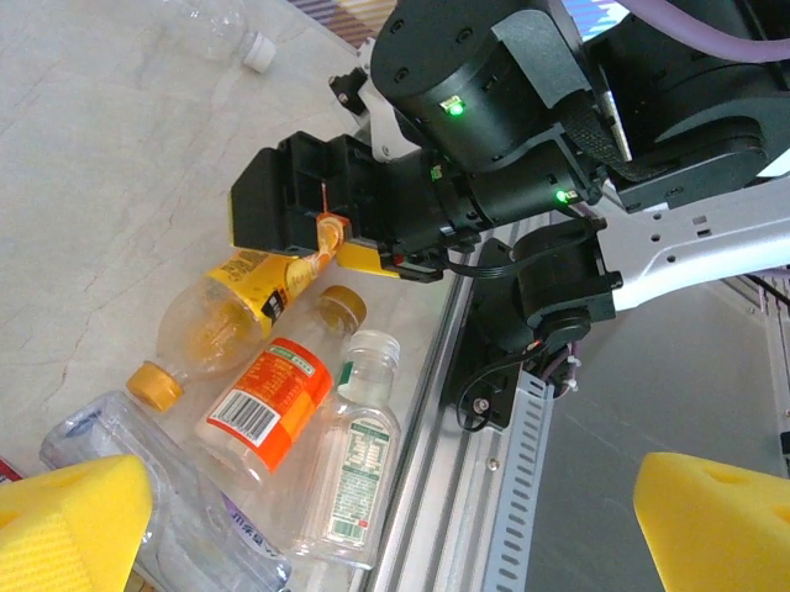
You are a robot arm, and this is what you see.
Prompt: If this photo were flipped left to right, which half would the yellow-orange bottle at (220, 320) appear in, left or right?
Response: Right

Prompt: If every pixel's y were replaced by height minus y, which side would the orange-label bottle at (267, 407) land on, right or left?
Response: Left

